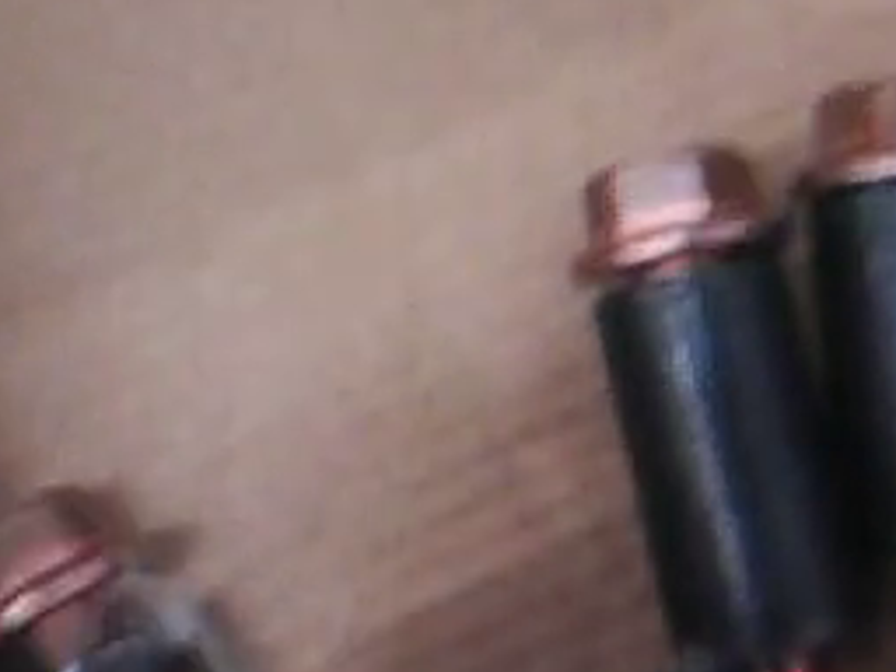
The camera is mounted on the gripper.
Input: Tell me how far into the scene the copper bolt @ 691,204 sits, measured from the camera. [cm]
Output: 15cm
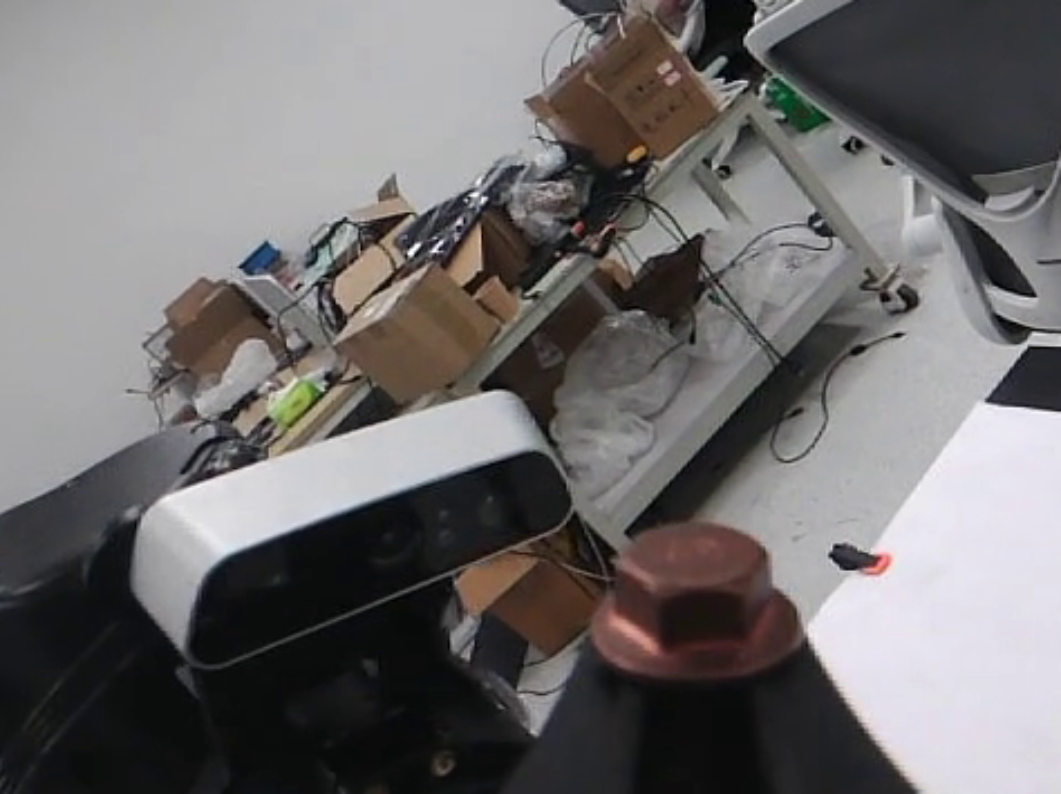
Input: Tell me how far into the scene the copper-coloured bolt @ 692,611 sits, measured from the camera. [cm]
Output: 10cm
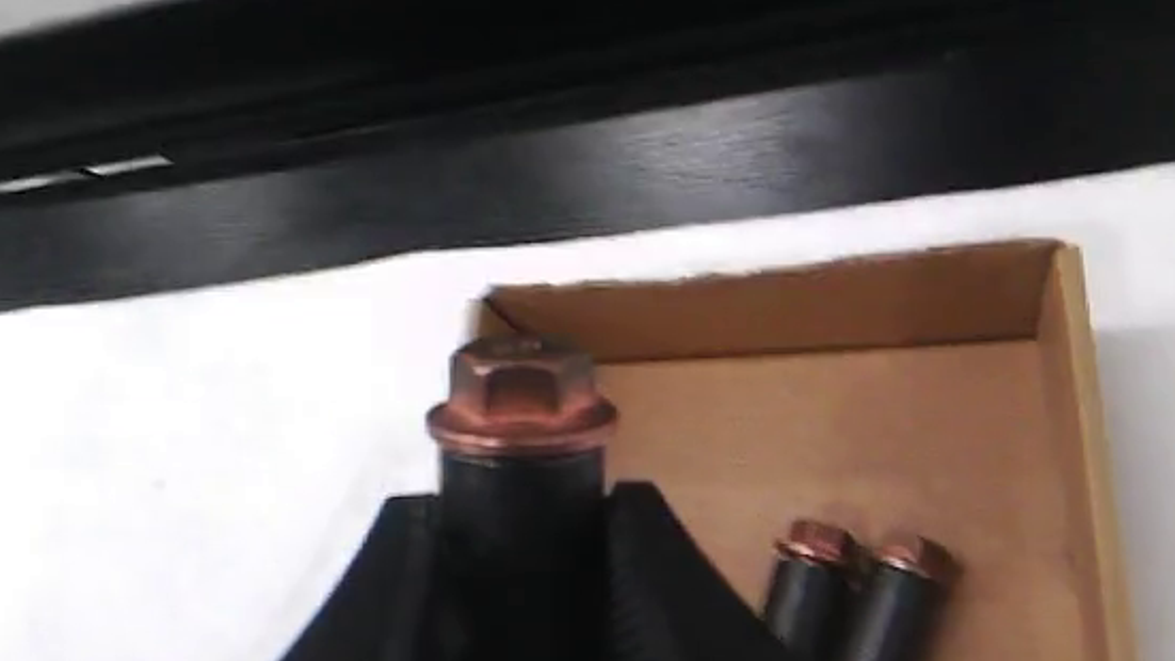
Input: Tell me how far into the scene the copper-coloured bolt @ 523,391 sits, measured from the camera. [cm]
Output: 11cm
